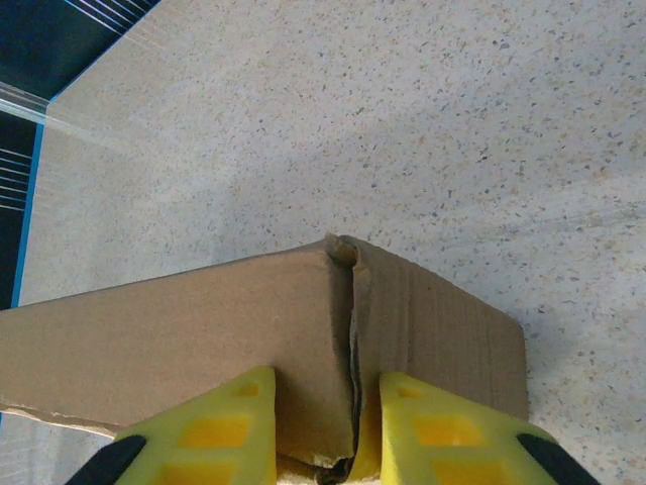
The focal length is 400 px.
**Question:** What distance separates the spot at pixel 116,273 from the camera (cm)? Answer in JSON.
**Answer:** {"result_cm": 48.2}

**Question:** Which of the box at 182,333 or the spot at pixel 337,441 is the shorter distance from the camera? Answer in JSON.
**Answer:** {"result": "spot at pixel 337,441"}

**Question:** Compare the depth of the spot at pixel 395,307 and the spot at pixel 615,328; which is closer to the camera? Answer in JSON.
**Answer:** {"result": "spot at pixel 395,307"}

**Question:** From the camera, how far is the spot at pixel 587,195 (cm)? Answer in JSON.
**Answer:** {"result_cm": 19.6}

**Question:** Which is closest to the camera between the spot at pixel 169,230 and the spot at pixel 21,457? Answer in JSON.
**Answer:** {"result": "spot at pixel 169,230"}

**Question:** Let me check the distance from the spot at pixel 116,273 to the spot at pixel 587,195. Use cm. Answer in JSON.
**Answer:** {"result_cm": 48.5}

